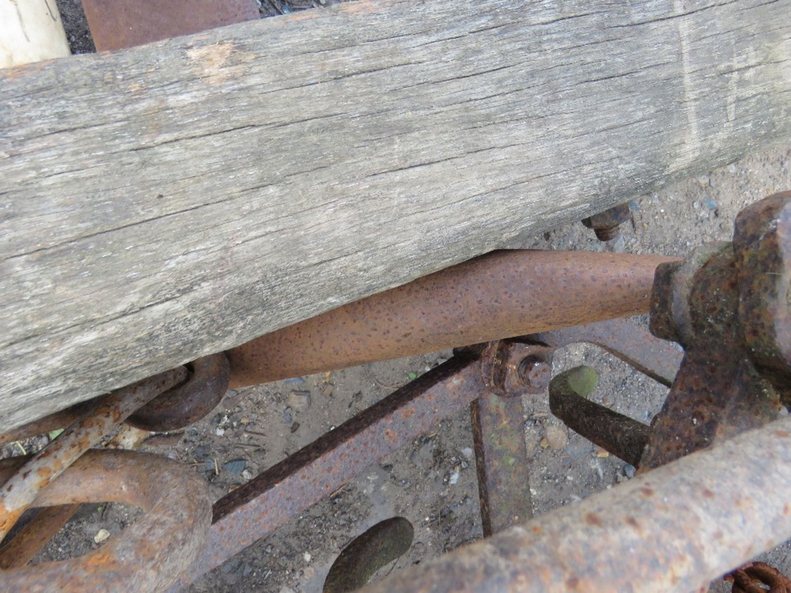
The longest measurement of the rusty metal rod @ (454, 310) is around 247 mm.
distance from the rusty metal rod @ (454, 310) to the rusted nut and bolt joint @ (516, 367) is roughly 117 mm
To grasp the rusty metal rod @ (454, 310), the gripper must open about 42 mm.
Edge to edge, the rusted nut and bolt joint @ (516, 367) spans 37 mm.
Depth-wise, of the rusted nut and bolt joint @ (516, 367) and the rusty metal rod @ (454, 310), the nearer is the rusty metal rod.
